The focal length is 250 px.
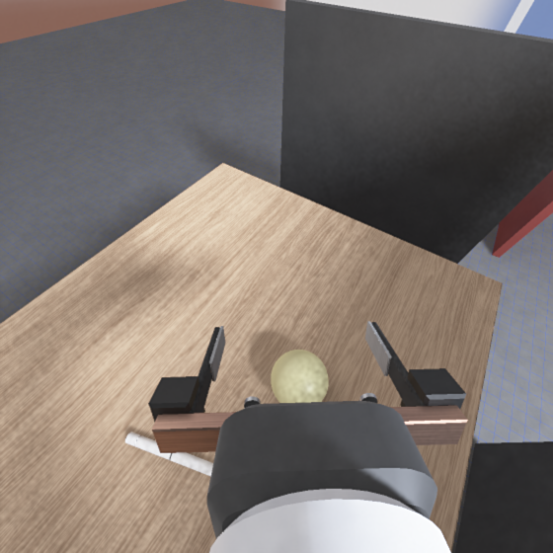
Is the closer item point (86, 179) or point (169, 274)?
point (169, 274)

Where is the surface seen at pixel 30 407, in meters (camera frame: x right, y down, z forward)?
(-0.252, 0.134, 0.259)

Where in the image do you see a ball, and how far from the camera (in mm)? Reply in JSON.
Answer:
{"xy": [299, 377], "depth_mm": 226}

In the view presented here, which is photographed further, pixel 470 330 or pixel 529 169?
pixel 529 169

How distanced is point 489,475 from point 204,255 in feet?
2.95

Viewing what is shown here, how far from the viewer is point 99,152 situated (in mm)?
1602

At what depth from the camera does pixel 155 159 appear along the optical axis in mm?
1568

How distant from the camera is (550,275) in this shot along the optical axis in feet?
3.66

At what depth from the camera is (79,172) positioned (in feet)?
4.87

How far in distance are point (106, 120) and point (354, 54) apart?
206.9 centimetres

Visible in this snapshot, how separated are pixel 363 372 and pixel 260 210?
292 millimetres

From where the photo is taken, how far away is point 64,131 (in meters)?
1.74

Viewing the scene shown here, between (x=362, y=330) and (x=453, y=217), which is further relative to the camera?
(x=453, y=217)

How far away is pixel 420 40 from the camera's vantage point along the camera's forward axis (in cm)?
40.1

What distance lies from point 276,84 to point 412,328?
2620mm

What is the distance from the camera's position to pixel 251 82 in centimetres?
225.9

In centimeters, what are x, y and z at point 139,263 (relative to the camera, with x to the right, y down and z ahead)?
(-19.7, -1.9, 36.4)

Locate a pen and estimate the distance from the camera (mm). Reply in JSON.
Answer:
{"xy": [177, 458], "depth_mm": 230}

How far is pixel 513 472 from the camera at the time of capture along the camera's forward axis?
1.962 feet
